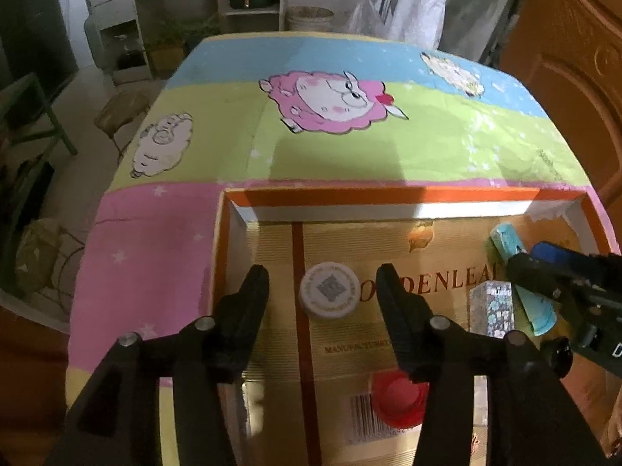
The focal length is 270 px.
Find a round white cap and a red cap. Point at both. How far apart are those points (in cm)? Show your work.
Round white cap: at (328, 285), depth: about 12.4 cm
Red cap: at (397, 399), depth: about 9.5 cm
Gap across the image: about 5.8 cm
Depth gap = 12.4 - 9.5 = 2.9 cm
Distance = sqrt(gap across the image^2 + depth gap^2) = sqrt(5.8^2 + 2.9^2) = 6.5 cm
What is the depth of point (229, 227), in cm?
12.6
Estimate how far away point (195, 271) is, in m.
0.134
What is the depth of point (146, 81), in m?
1.304
